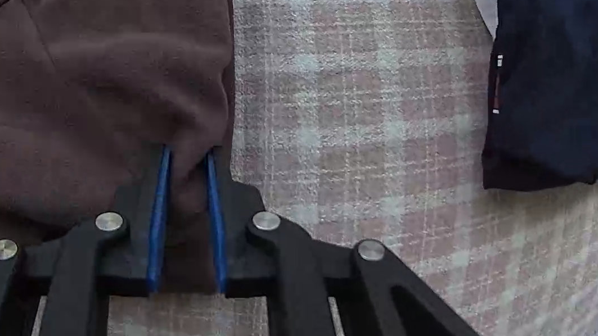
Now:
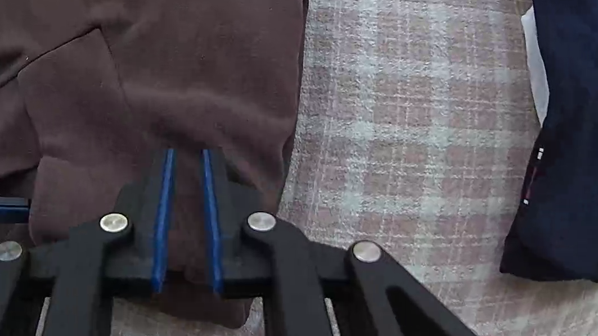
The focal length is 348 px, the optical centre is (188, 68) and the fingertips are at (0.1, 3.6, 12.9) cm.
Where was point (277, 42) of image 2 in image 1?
out of view
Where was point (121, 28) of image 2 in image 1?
out of view
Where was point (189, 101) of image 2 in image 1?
[116, 50]
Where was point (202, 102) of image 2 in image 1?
[130, 48]
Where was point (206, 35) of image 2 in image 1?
out of view
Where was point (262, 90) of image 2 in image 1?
[192, 24]
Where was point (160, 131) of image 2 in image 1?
[92, 86]
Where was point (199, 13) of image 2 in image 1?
out of view
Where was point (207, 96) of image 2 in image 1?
[135, 41]
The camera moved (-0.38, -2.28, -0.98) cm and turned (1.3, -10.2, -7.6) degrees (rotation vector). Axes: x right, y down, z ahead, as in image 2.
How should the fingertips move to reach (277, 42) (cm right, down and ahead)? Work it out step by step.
Same point in image 1: out of view, so can't triangulate
Depth ≈ 15.8 cm
Right of the camera = (x − centre x) × depth ÷ focal length = (277 − 188) × 15.8 ÷ 348 = 4.0 cm
Down from the camera = (y − centre y) × depth ÷ focal length = (42 − 68) × 15.8 ÷ 348 = -1.2 cm
Offset = (right, down, depth) − fingertips = (4.0, -1.2, 15.8) − (0.1, 3.6, 12.9) = (3.9, -4.8, 2.9) cm
Between the fingers? no
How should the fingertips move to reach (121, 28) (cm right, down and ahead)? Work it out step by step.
Same point in image 1: out of view, so can't triangulate
Depth ≈ 18.5 cm
Right of the camera = (x − centre x) × depth ÷ focal length = (121 − 188) × 18.5 ÷ 348 = -3.6 cm
Down from the camera = (y − centre y) × depth ÷ focal length = (28 − 68) × 18.5 ÷ 348 = -2.1 cm
Offset = (right, down, depth) − fingertips = (-3.6, -2.1, 18.5) − (0.1, 3.6, 12.9) = (-3.7, -5.7, 5.6) cm
Between the fingers? no
